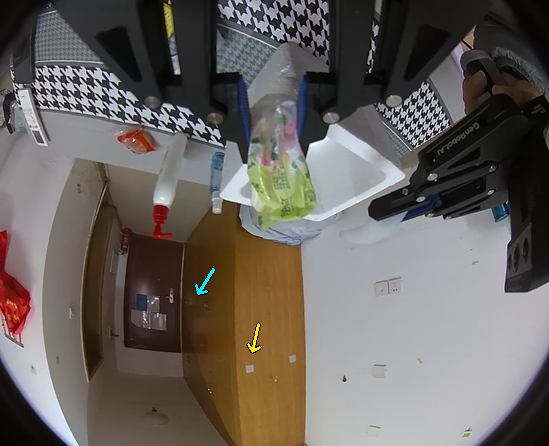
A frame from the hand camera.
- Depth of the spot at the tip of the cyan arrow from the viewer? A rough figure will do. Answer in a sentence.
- The spot at the tip of the cyan arrow sits about 219 centimeters away.
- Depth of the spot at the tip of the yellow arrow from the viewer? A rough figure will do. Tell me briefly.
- 121 centimeters.
